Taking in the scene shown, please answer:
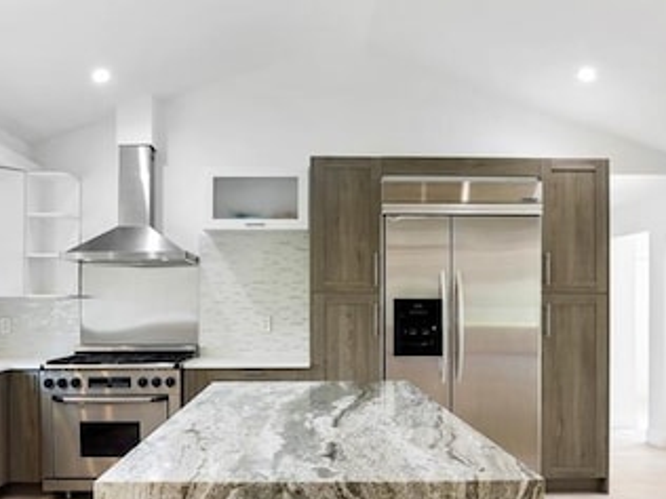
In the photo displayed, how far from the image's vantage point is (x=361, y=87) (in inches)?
198

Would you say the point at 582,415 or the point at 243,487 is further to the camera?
the point at 582,415

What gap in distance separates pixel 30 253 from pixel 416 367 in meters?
2.76

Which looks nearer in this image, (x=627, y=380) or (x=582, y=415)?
(x=582, y=415)

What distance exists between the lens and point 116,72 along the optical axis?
4314mm

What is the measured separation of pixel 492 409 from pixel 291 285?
1.67 meters

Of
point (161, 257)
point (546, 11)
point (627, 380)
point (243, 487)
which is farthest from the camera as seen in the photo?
point (627, 380)

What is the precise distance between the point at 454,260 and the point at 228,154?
182 cm

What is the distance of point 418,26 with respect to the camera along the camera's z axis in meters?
4.34

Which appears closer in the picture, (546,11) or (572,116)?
(546,11)

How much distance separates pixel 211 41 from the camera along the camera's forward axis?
4344 mm

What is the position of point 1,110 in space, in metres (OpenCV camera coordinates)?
(-2.13, -0.88, 4.28)

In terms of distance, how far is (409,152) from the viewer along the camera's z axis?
497cm

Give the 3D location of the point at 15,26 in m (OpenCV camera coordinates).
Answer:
(-1.60, -1.11, 3.39)

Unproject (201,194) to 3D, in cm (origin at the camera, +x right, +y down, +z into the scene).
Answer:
(-97, -39, 489)

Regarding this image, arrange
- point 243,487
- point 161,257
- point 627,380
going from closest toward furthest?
1. point 243,487
2. point 161,257
3. point 627,380

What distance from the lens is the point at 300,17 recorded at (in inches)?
172

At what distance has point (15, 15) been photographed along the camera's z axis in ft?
10.8

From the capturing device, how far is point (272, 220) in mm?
4646

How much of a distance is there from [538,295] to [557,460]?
3.62 ft

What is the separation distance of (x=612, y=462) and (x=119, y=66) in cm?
471

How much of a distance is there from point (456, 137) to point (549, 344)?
163 centimetres

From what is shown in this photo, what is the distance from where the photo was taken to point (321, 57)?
5.03 meters
